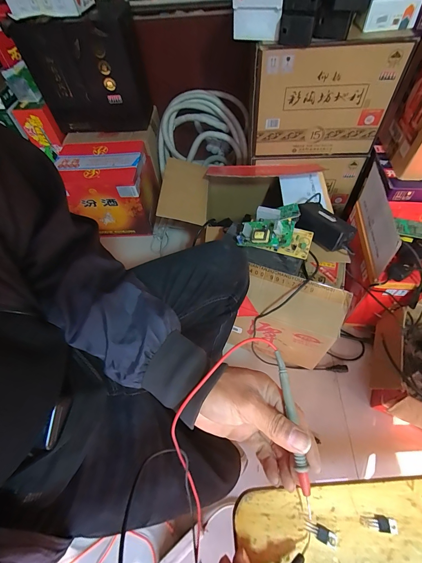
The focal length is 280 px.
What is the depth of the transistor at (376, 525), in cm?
25.7
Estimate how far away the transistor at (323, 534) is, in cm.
25.6
